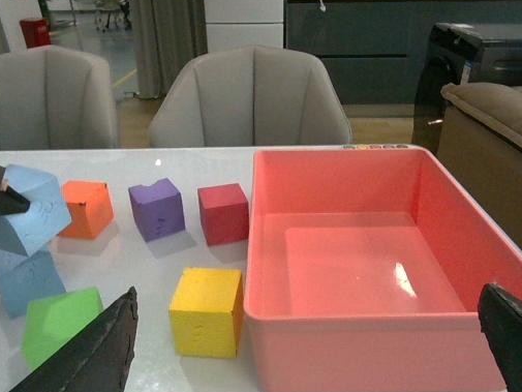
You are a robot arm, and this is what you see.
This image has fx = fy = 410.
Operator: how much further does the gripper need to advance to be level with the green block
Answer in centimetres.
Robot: 18.8 cm.
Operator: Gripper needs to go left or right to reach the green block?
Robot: Left.
